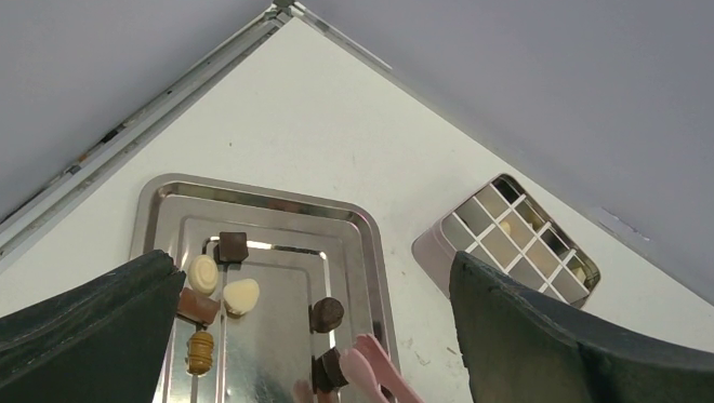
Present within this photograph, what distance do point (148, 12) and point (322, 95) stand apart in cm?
26.2

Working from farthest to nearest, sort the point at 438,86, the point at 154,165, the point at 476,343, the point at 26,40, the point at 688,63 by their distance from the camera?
the point at 438,86, the point at 688,63, the point at 154,165, the point at 26,40, the point at 476,343

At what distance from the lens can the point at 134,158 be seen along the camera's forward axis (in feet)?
1.524

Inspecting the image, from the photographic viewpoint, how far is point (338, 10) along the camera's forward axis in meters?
0.735

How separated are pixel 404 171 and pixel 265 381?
33.6 cm

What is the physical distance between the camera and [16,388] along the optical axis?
70 millimetres

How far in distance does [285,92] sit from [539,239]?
375 mm

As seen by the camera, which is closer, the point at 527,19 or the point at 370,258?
the point at 370,258

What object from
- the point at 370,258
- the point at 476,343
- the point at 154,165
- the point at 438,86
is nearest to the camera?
the point at 476,343

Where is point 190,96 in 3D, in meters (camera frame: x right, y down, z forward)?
(-0.201, -0.127, 0.553)

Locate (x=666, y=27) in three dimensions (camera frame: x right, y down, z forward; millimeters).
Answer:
(374, -210, 588)

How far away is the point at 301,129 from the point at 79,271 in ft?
1.005

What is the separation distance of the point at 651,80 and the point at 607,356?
2.249 ft

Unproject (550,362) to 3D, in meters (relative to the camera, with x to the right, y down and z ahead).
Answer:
(0.033, 0.028, 0.082)

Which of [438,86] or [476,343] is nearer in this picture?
[476,343]

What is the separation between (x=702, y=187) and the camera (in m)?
0.701

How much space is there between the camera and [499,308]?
107 mm

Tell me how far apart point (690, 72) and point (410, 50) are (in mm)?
364

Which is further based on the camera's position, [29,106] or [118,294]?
[29,106]

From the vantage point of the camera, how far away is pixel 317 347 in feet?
1.451

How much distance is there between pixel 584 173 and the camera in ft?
2.490

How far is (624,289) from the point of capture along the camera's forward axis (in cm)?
70.9

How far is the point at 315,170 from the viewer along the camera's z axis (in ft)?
1.853
